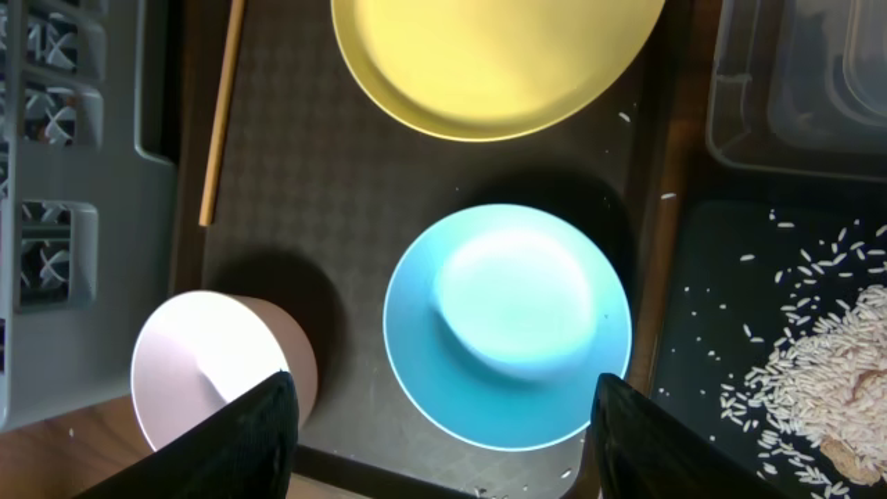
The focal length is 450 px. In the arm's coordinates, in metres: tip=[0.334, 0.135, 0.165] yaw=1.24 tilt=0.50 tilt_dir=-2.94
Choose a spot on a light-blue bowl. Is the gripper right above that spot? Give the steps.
Light-blue bowl: pixel (506, 319)
Going straight down, the gripper lands at: (520, 308)
Offset right in the picture: about -0.008 m
Offset up in the picture: about -0.007 m
Picture right, in the arm's axes = (cos(yaw), sin(yaw)) = (cos(1.24), sin(1.24)) = (0.325, 0.946)
Picture up, in the arm's axes = (-sin(yaw), cos(yaw)) = (-0.946, 0.325)
Move = offset right * picture right + offset up * picture up = -0.008 * (0.325, 0.946) + (-0.007) * (-0.946, 0.325) = (0.004, -0.010) m
Target = tip + move = (0.334, 0.135) + (0.004, -0.010) = (0.338, 0.125) m
Distance to move = sqrt(0.004^2 + (-0.010)^2) = 0.011 m
Lined up (within 0.02 m)? 0.011 < 0.02, so yes
